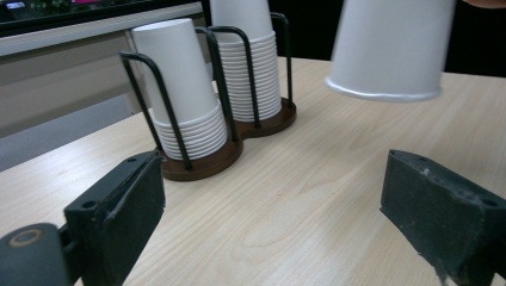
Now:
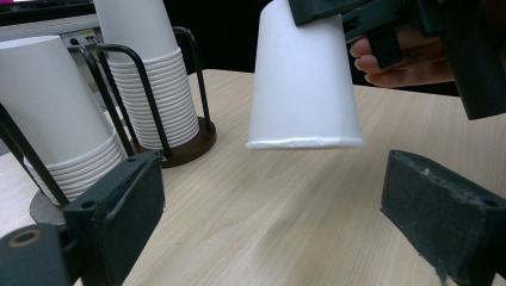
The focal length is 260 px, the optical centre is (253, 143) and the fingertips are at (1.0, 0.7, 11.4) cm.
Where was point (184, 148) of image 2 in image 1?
[270, 121]
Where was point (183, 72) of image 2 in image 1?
[274, 53]
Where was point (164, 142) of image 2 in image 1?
[256, 114]
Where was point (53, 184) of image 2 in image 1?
[178, 139]
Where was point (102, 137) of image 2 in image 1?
[211, 105]
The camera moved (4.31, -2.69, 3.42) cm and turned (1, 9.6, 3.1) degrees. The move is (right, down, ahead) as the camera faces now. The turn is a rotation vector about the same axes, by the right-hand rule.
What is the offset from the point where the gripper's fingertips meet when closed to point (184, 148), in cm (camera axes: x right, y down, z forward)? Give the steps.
Same point in image 1: (270, 121)
Lens distortion: small
Corrected for the turn = (270, 121) rotated by (-1, -9.6, -3.1) degrees = (225, 126)
Shift in x = 225 - 184 = 41 px
Pixels from centre = 225 - 253 = -28 px
Depth = (focal length * move right - pixels from centre * move ahead) / shift = (260 * 4.31 - (-28) * 3.42) / 41 = (1120.6 - (-95.76)) / 41 = 1216.36 / 41 = 29.7 cm
Right of the camera = (x - centre x) * depth / focal length = (184 - 253) * 29.7 / 260 = -7.9 cm
Down from the camera = (y - centre y) * depth / focal length = (148 - 143) * 29.7 / 260 = 0.6 cm
Offset = (right, down, depth) - fingertips = (-7.9, 0.6, 29.7) - (1.0, 0.7, 11.4) = (-8.9, -0.1, 18.3) cm
Between the fingers? no
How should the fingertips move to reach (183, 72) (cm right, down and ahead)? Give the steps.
Same point in image 1: (274, 53)
Lens distortion: small
Corrected for the turn = (274, 53) rotated by (-1, -9.6, -3.1) degrees = (226, 58)
Shift in x = 226 - 183 = 43 px
Pixels from centre = 226 - 253 = -27 px
Depth = (focal length * move right - pixels from centre * move ahead) / shift = (260 * 4.31 - (-27) * 3.42) / 43 = (1120.6 - (-92.34)) / 43 = 1212.94 / 43 = 28.2 cm
Right of the camera = (x - centre x) * depth / focal length = (183 - 253) * 28.2 / 260 = -7.6 cm
Down from the camera = (y - centre y) * depth / focal length = (72 - 143) * 28.2 / 260 = -7.7 cm
Offset = (right, down, depth) - fingertips = (-7.6, -7.7, 28.2) - (1.0, 0.7, 11.4) = (-8.6, -8.4, 16.8) cm
Between the fingers? no
